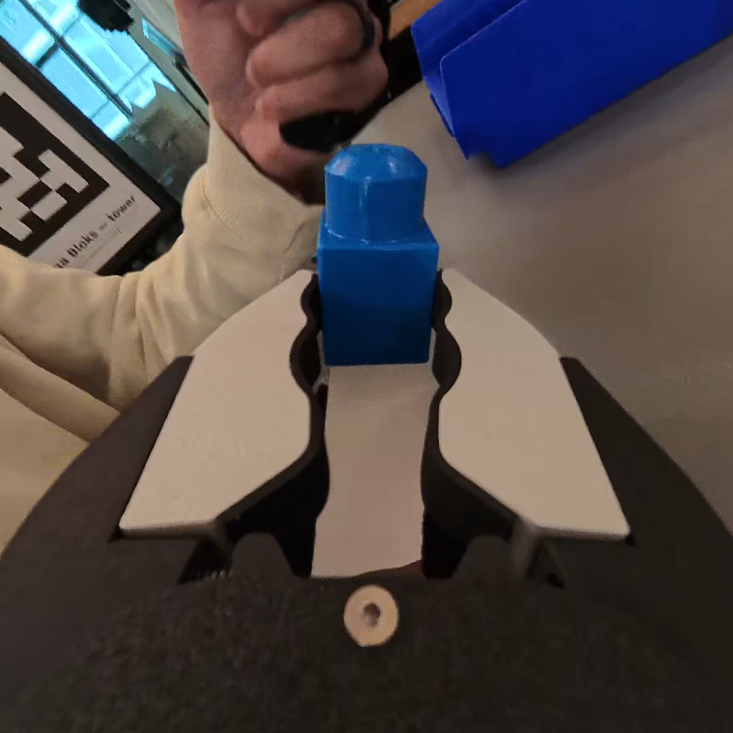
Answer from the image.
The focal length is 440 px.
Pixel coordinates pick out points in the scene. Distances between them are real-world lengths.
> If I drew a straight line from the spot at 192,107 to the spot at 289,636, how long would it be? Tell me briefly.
Estimated: 502.9 centimeters.
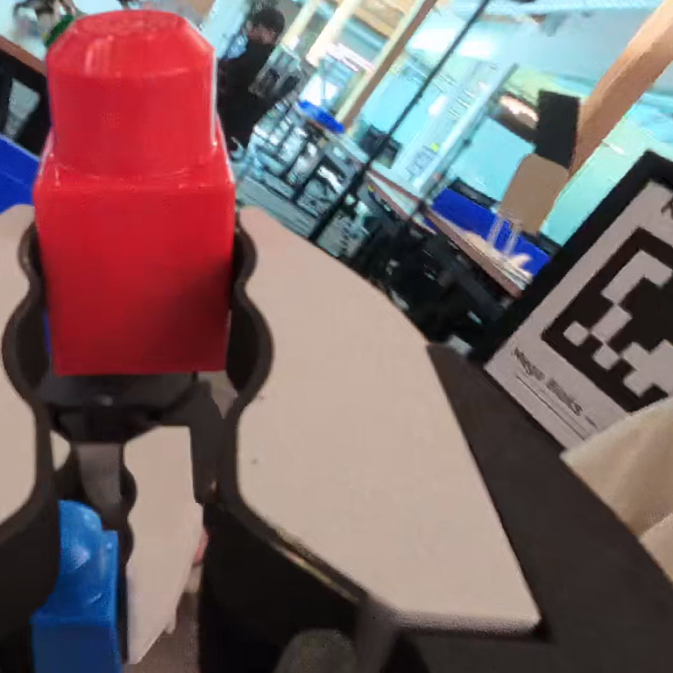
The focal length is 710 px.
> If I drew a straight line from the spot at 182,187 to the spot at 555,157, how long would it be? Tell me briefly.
Estimated: 265.0 centimeters.
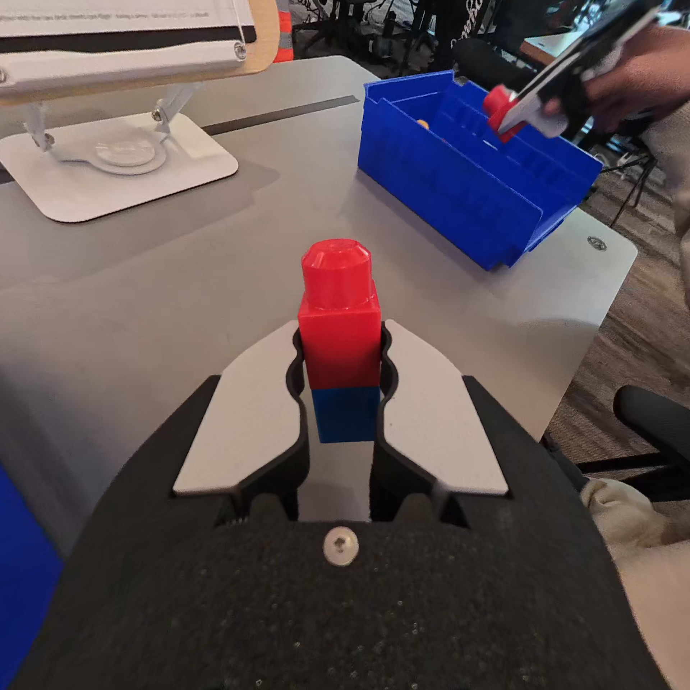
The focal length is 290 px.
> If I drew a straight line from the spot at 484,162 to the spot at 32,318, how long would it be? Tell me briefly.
Estimated: 63.3 centimeters.
